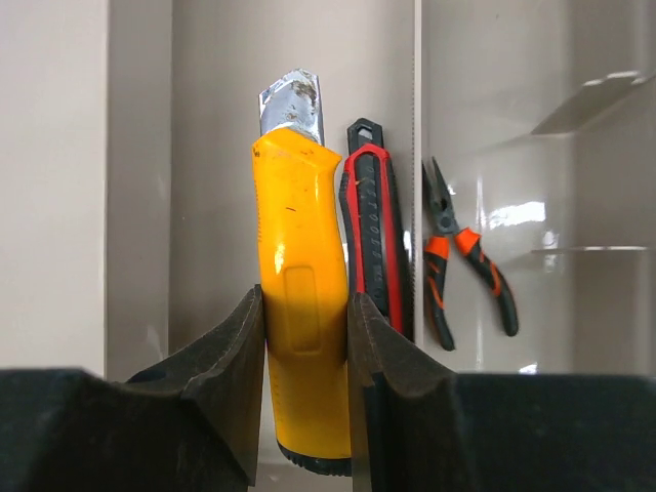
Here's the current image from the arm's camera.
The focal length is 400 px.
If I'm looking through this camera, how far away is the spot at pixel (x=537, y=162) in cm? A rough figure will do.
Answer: Approximately 34cm.
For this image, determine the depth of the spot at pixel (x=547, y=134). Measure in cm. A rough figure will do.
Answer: 33cm, roughly.
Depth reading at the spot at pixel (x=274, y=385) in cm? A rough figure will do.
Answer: 13cm from the camera.
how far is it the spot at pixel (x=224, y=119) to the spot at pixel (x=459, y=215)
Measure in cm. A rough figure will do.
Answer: Around 21cm.
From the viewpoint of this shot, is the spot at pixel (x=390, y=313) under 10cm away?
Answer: No.
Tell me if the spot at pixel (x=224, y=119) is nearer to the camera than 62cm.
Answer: Yes.
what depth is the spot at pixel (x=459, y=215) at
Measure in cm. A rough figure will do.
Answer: Its depth is about 35cm.
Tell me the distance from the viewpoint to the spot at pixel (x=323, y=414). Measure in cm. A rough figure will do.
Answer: Maybe 13cm.
